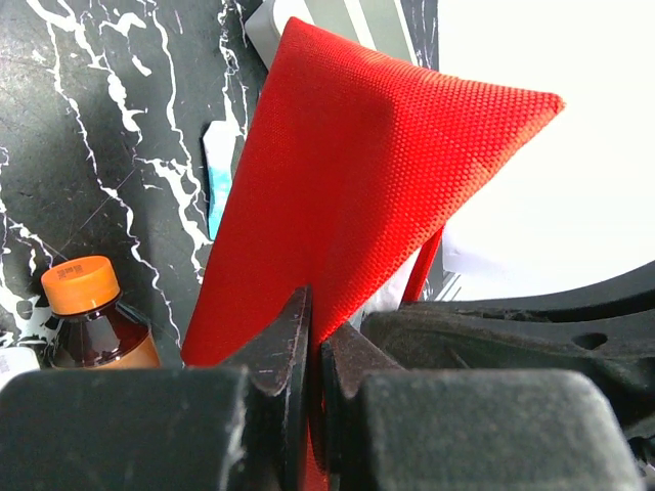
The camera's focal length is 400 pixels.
(1) Depth-wise, which is further back, point (355, 121) or point (396, 296)?
Solution: point (396, 296)
(2) Next, the distance between point (469, 305) and point (355, 121).
Solution: 90mm
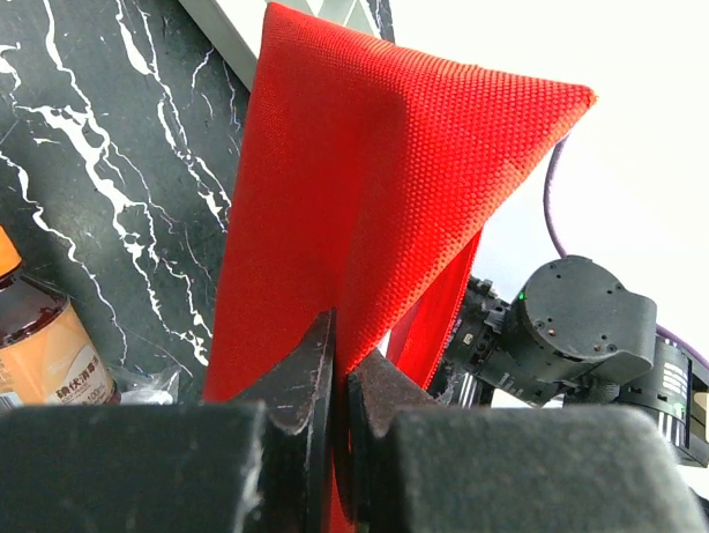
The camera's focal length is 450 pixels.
(3) Depth-wise, which is further back, point (415, 106) or point (208, 156)?
Solution: point (208, 156)
(4) Next, the distance between point (415, 234) and point (198, 380).
Solution: 266mm
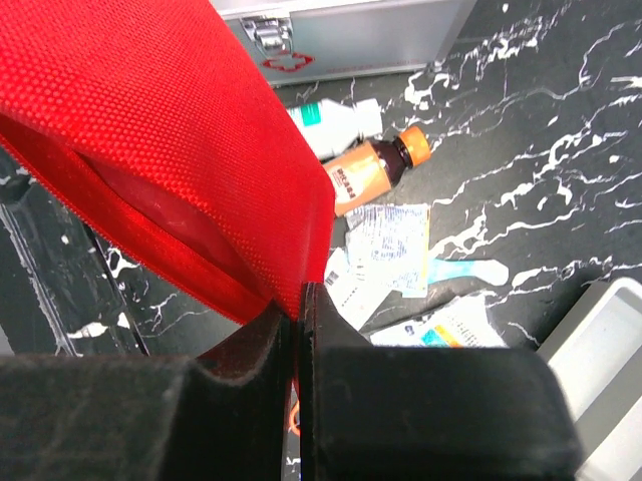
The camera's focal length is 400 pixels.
(5) Next, the distance between point (236, 361) and point (345, 278).
Solution: 272mm
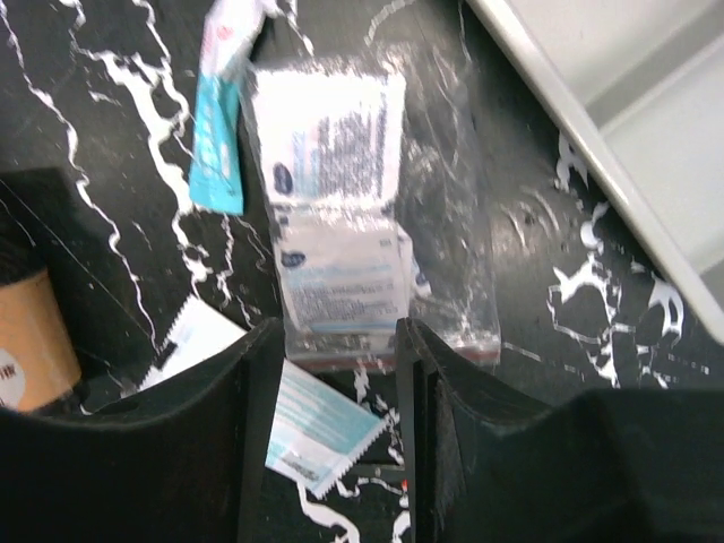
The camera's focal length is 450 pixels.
(6) Next, the distance between point (618, 338) and point (37, 239).
Solution: 245mm
